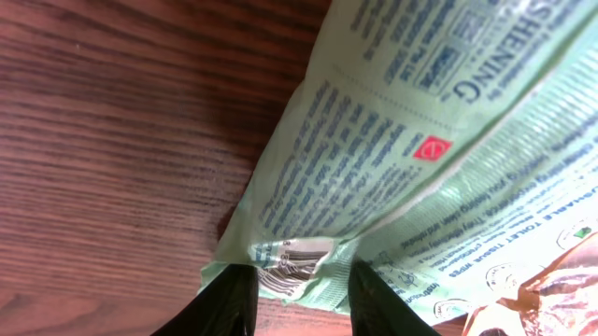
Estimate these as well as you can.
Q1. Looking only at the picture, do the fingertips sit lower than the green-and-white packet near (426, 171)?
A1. Yes.

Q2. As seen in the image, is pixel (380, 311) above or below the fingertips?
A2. Below.

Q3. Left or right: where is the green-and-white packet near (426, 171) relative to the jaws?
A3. Right.

